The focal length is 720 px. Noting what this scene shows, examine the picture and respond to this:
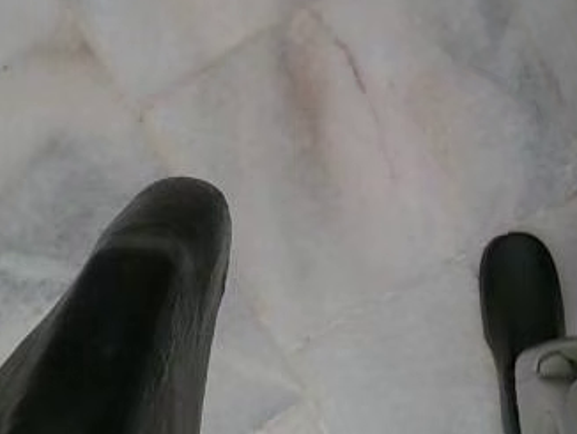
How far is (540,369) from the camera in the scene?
361mm

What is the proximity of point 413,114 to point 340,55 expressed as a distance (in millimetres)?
88

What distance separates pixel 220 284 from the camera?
10.1 centimetres

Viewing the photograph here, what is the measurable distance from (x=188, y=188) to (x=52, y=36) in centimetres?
68.1

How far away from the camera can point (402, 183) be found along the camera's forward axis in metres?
0.662

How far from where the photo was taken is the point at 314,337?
678 millimetres

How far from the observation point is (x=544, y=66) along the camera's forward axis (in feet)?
2.096

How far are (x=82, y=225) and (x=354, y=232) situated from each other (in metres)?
0.264

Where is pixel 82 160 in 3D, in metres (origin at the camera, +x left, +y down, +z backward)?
(0.198, -0.056, -0.715)

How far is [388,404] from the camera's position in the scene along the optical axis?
26.29 inches

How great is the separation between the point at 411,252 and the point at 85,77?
0.358 metres

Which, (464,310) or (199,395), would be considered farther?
(464,310)

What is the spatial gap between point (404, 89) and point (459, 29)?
0.076 metres

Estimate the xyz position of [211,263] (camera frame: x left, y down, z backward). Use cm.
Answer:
(0.9, 0.6, -9.1)

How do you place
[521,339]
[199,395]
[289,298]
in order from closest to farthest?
[199,395], [521,339], [289,298]

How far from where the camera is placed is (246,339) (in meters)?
0.688

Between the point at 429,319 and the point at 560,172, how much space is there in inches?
7.05

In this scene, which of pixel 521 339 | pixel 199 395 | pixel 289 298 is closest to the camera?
pixel 199 395

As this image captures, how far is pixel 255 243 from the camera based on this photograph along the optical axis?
68.6cm

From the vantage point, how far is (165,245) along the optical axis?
0.259 ft

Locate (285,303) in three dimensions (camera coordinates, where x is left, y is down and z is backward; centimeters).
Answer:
(0.1, 7.9, -68.2)

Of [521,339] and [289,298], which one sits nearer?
[521,339]
